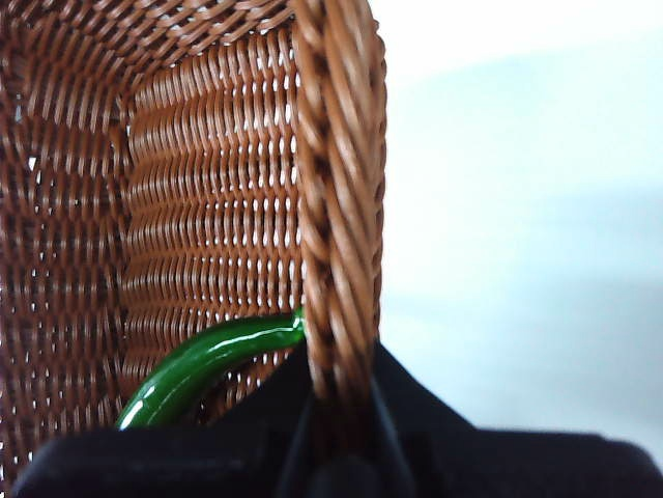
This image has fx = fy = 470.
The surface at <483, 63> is 0.0 inches above the table.
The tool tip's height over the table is 6.8 inches.
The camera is 11.0 inches above the table.
